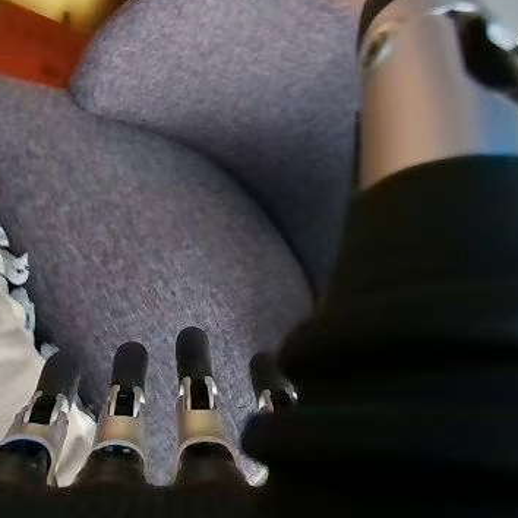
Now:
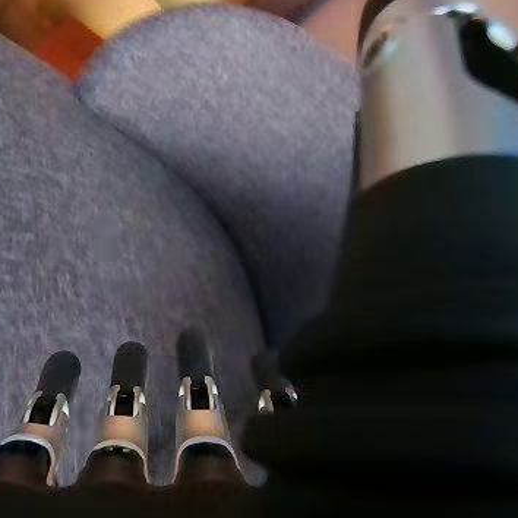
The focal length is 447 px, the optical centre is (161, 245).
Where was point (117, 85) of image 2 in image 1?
[113, 84]
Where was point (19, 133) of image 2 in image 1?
[67, 171]
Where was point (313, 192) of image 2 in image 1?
[303, 119]
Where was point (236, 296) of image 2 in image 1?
[265, 234]
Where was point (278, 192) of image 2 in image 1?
[272, 128]
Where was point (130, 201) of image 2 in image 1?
[164, 189]
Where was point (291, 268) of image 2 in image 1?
[301, 192]
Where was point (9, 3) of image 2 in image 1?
out of view
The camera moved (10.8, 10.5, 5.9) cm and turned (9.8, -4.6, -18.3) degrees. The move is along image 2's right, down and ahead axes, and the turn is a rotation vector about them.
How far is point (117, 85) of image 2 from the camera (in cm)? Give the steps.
Match in image 1: (113, 84)
Lens distortion: small
Corrected for the turn = (113, 84) rotated by (-9.8, 4.6, 18.3) degrees = (189, 164)
Parallax in y = 164 - 85 = 79 px
Pixels from centre = 164 - 245 = -81 px
Depth = (focal length · move down - pixels from centre · move ahead) / parallax = (447 · 10.5 - (-81) · 5.9) / 79 = (4693.5 - (-477.9)) / 79 = 5171.4 / 79 = 65.5 cm
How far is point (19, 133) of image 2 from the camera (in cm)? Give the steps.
Match in image 1: (67, 171)
Lens distortion: small
Corrected for the turn = (67, 171) rotated by (-9.8, 4.6, 18.3) degrees = (120, 228)
Parallax in x = 120 - 19 = 101 px
Pixels from centre = 120 - 161 = -41 px
Depth = (focal length · move right - pixels from centre · move ahead) / parallax = (447 · 10.8 - (-41) · 5.9) / 101 = (4827.6 - (-241.9)) / 101 = 5069.5 / 101 = 50.2 cm
